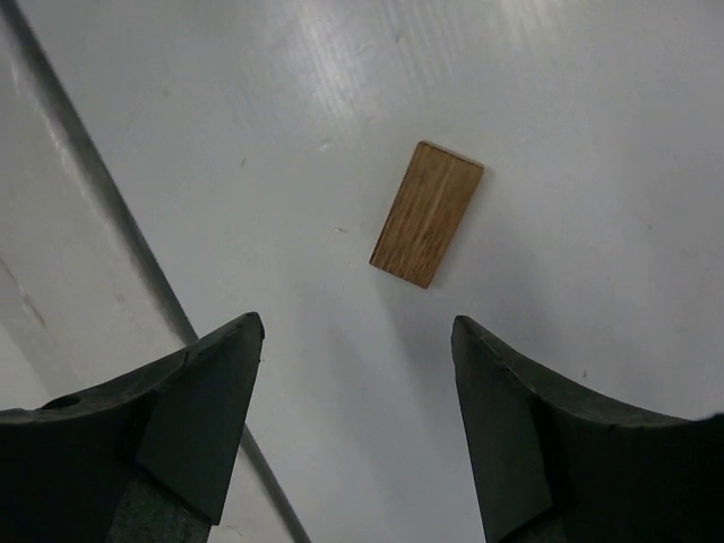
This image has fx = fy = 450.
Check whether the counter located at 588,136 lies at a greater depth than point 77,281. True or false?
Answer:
False.
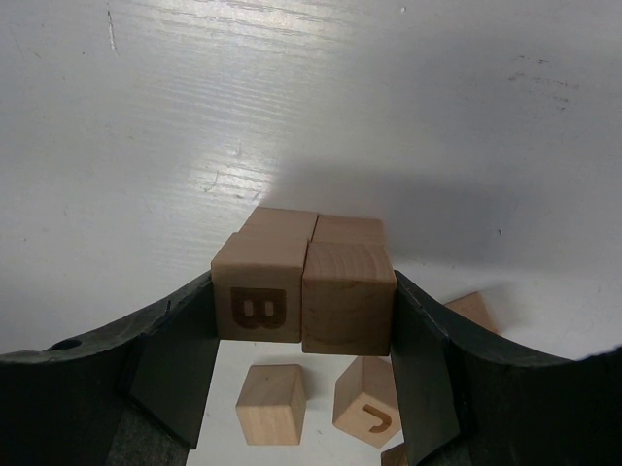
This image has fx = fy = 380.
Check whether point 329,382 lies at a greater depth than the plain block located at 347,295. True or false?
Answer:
True.
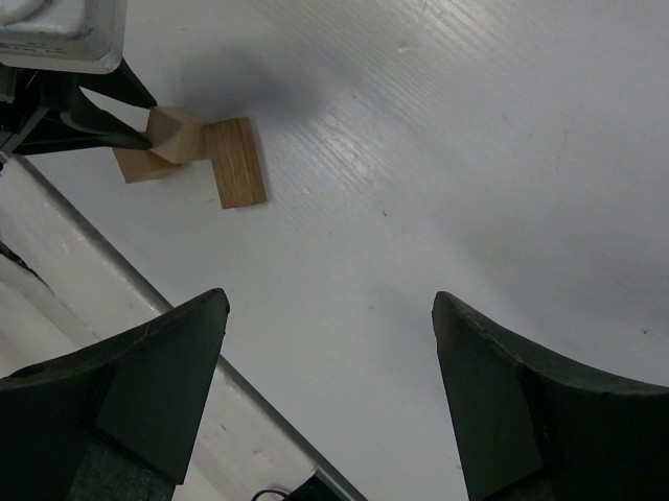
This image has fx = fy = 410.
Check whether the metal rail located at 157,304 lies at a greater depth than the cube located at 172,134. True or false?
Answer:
True.
